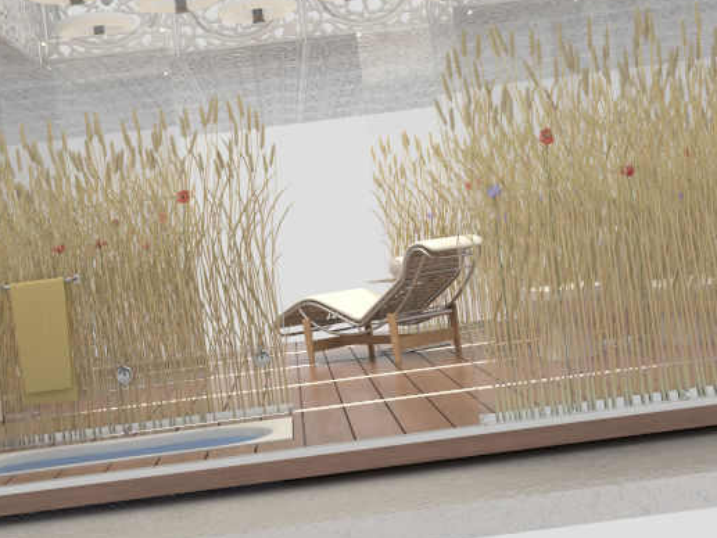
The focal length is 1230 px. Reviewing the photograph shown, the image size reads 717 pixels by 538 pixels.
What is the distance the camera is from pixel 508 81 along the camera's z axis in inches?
210

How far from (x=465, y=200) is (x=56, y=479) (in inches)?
84.1

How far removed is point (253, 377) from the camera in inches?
257

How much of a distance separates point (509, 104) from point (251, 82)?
1722mm

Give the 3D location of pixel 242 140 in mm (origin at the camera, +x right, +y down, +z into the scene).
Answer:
(-621, -684, 6513)

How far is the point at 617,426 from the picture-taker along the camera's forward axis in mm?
5399

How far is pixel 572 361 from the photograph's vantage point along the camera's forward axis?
5365mm

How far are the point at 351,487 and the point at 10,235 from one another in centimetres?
245

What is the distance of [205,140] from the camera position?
6.50 metres

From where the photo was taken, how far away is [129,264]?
6.49 m

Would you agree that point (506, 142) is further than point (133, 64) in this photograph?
No

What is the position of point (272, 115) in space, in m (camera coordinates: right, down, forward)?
(-1.23, -2.19, 17.43)

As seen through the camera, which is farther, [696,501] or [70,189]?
[70,189]

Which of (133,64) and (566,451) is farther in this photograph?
(133,64)

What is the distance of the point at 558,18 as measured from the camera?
5.34 meters

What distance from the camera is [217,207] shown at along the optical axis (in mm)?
6507

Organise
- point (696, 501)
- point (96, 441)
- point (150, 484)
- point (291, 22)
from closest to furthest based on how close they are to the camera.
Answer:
point (696, 501) < point (150, 484) < point (96, 441) < point (291, 22)

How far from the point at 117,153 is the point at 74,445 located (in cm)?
154

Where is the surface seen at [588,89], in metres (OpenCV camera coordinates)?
(1.00, -0.78, 5.35)

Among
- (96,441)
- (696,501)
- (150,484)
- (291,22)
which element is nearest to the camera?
(696,501)

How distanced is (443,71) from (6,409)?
2.97 metres

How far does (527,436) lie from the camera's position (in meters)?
5.38

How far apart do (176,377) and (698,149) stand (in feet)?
9.51
